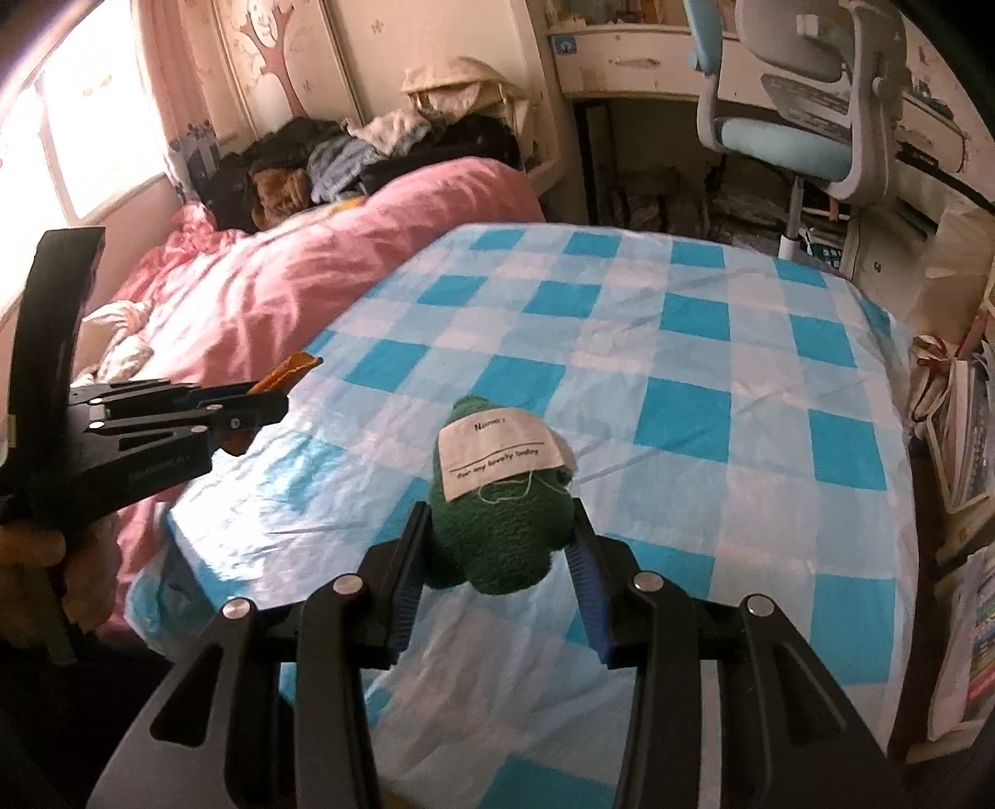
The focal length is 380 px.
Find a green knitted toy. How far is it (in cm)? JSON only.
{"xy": [499, 534], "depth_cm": 9.3}
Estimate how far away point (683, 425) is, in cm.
19.8
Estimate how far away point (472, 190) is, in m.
0.516
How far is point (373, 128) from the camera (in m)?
0.706
